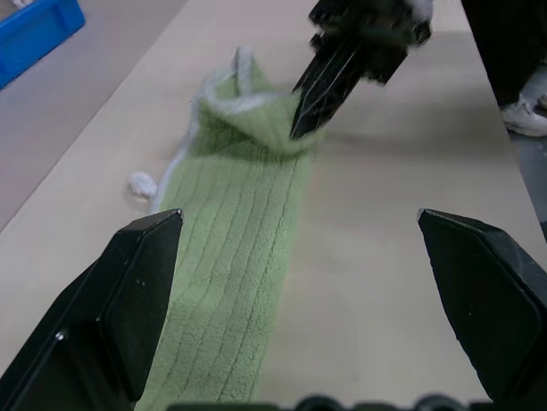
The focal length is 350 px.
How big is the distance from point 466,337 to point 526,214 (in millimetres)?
189

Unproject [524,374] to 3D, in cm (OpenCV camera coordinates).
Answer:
(4.6, 3.1, 6.4)

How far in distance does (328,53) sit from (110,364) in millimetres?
214

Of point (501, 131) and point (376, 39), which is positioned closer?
point (376, 39)

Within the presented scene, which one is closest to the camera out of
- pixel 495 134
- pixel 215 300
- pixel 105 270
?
pixel 105 270

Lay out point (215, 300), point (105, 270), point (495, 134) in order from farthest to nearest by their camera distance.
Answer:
point (495, 134)
point (215, 300)
point (105, 270)

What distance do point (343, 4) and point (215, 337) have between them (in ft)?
0.670

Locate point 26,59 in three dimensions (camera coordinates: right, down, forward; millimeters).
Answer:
(-316, -187, 444)

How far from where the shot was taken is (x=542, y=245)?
0.208m

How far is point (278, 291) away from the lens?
20.8 cm

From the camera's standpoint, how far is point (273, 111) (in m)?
0.242

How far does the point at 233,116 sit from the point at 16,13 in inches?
14.90

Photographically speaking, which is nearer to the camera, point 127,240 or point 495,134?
point 127,240

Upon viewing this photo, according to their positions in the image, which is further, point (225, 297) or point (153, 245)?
point (225, 297)

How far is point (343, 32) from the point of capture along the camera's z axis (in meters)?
0.214

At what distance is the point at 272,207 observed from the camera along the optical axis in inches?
9.54

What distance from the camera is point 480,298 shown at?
0.246 ft

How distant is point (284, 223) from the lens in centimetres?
23.5

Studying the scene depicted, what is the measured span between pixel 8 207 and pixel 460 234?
339 mm

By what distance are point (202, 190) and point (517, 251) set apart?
0.694 ft

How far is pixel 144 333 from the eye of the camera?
72mm

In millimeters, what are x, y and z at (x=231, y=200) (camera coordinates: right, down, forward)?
(-29, -3, 247)

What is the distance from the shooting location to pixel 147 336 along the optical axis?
74 millimetres
